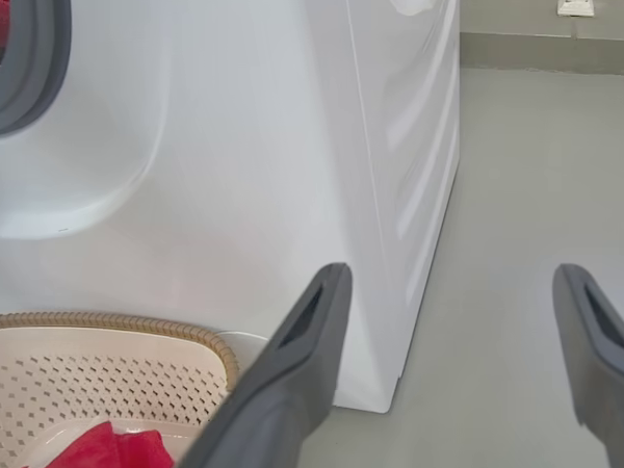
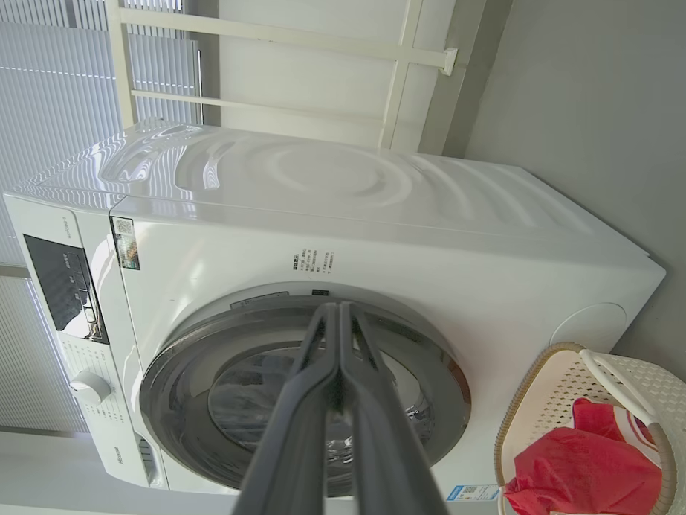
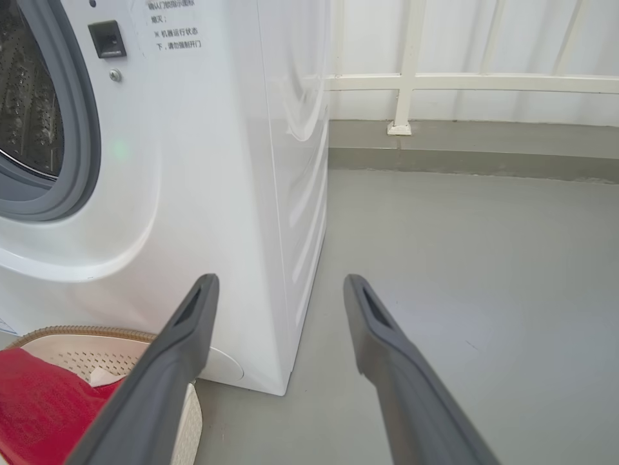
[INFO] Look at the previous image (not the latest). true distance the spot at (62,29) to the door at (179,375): 1264 mm
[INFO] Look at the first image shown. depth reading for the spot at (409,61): 374 mm
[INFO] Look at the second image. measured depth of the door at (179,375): 462 mm
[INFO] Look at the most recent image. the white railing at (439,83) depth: 906 mm
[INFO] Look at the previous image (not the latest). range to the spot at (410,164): 678 mm
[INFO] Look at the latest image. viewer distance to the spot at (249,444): 414 mm
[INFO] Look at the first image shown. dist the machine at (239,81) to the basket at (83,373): 364 mm
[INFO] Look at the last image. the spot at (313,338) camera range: 536 mm
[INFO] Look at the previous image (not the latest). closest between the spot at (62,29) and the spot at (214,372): the spot at (214,372)
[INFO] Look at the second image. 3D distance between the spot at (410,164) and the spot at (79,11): 1170 mm
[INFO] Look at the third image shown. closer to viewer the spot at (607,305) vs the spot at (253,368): the spot at (253,368)
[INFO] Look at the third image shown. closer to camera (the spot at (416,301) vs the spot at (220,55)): the spot at (220,55)
